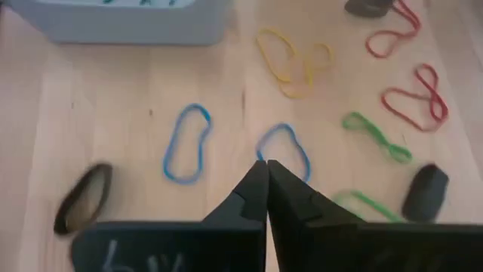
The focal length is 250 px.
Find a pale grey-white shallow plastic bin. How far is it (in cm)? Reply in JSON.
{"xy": [74, 21], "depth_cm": 19.9}
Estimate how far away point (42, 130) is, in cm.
20.9
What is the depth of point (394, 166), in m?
0.24
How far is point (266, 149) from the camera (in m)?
0.23
